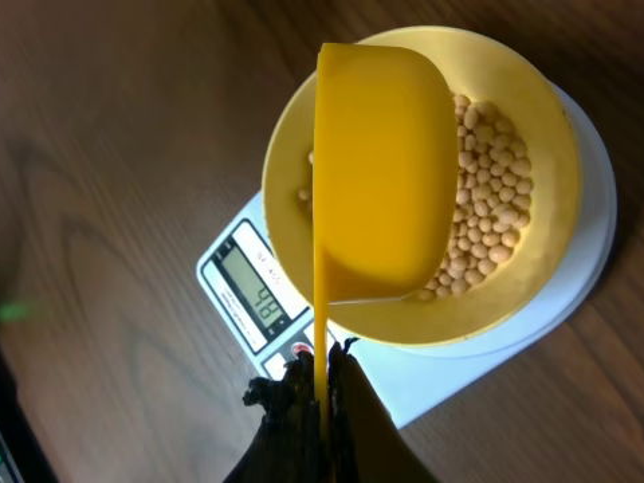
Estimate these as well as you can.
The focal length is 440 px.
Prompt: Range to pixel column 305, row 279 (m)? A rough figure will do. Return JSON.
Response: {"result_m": 0.19}

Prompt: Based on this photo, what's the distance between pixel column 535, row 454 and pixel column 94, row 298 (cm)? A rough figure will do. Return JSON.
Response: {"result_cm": 32}

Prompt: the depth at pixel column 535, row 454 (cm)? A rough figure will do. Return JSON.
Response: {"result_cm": 22}

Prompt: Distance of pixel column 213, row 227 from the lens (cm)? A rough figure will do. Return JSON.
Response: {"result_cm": 30}

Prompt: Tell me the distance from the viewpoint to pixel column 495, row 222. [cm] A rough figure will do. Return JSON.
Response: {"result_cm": 18}

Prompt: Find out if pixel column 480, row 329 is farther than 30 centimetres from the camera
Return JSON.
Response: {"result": false}

